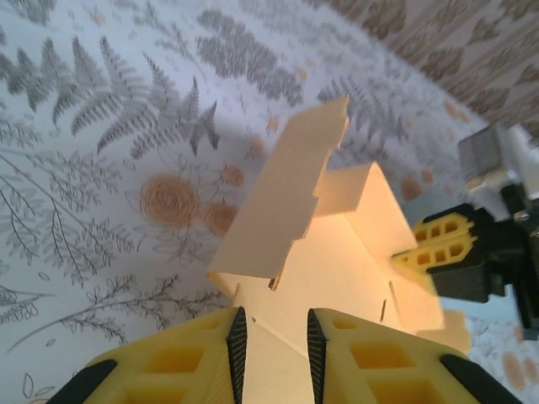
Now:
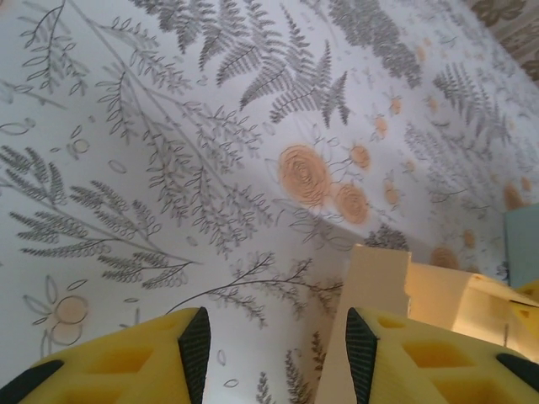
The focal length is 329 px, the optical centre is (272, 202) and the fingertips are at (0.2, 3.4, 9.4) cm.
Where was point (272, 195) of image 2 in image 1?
[133, 224]
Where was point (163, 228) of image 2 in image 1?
[12, 268]
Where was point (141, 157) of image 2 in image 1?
out of view
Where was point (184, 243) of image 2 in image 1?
[35, 279]
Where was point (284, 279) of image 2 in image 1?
[147, 297]
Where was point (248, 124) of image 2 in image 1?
[106, 164]
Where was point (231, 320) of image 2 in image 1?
[88, 342]
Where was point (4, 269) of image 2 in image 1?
out of view
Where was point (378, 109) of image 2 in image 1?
[253, 130]
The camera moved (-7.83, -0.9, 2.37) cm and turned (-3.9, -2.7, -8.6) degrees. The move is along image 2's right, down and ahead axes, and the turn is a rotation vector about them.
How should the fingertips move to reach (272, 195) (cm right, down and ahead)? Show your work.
In image 1: (133, 224)
Lens distortion: small
With the camera's turn undone = (133, 224) rotated by (3.9, 2.7, 8.6) degrees = (151, 182)
Shift in x = 151 - 272 = -121 px
Pixels from centre = 151 - 272 = -121 px
Depth = (focal length * move right - pixels from centre * move ahead) / shift = (329 * (-7.83) - (-121) * 2.37) / (-121) = (-2576.07 - (-286.77)) / (-121) = -2289.3 / (-121) = 18.9 cm
Right of the camera = (x - centre x) * depth / focal length = (272 - 272) * 18.9 / 329 = 0.0 cm
Down from the camera = (y - centre y) * depth / focal length = (195 - 202) * 18.9 / 329 = -0.4 cm
From the fingertips = (right, down, depth) - fingertips = (0.0, -0.4, 18.9) - (0.2, 3.4, 9.4) = (-0.2, -3.8, 9.5) cm
Between the fingers? no
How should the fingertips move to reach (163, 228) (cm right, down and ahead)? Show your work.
In image 1: (12, 268)
Lens distortion: small
With the camera's turn undone = (12, 268) rotated by (3.9, 2.7, 8.6) degrees = (33, 207)
Shift in x = 33 - 163 = -130 px
Pixels from centre = 33 - 272 = -239 px
Depth = (focal length * move right - pixels from centre * move ahead) / shift = (329 * (-7.83) - (-239) * 2.37) / (-130) = (-2576.07 - (-566.43)) / (-130) = -2009.64 / (-130) = 15.5 cm
Right of the camera = (x - centre x) * depth / focal length = (163 - 272) * 15.5 / 329 = -5.1 cm
Down from the camera = (y - centre y) * depth / focal length = (228 - 202) * 15.5 / 329 = 1.2 cm
From the fingertips = (right, down, depth) - fingertips = (-5.1, 1.2, 15.5) - (0.2, 3.4, 9.4) = (-5.3, -2.2, 6.1) cm
Between the fingers? no
